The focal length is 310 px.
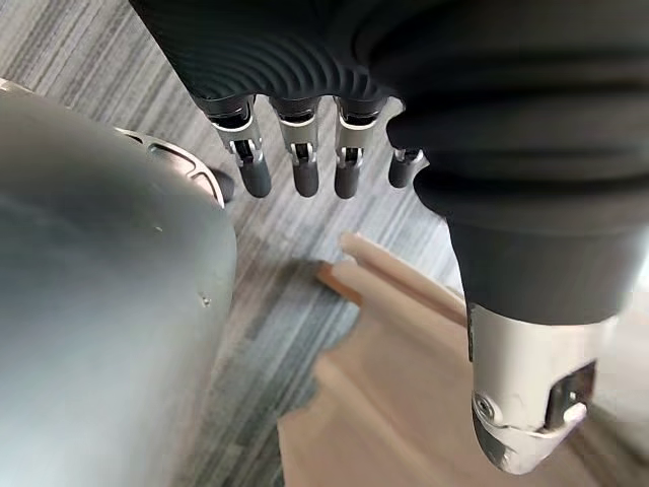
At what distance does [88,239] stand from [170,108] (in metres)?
0.509

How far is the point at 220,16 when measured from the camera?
67mm

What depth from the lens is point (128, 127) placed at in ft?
1.673

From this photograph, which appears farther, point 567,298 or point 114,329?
point 114,329

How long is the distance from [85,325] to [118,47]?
1.930 ft

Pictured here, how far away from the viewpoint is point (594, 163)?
0.048 metres

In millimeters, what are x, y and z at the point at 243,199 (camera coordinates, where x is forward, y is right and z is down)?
(591, -172, -103)

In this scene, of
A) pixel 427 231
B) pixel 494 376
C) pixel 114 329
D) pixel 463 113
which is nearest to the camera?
pixel 463 113

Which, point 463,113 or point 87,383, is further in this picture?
point 87,383

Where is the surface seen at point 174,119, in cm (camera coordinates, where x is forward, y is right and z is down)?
(52.5, -27.0, -22.8)

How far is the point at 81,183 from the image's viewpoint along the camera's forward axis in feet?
0.421

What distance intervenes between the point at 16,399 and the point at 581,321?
133mm

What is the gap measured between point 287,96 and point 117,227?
90 millimetres

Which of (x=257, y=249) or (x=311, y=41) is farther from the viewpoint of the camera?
(x=257, y=249)

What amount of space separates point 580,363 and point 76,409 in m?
0.133

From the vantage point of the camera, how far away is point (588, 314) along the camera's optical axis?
0.061 meters

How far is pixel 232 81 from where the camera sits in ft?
0.292

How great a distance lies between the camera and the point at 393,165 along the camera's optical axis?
6.31 inches

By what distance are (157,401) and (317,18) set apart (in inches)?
5.42

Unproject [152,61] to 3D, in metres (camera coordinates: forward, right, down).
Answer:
(0.504, -0.296, -0.313)

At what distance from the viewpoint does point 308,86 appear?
8.6 cm

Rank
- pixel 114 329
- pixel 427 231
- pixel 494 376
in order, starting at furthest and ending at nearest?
pixel 427 231
pixel 114 329
pixel 494 376

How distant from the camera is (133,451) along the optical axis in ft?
0.356
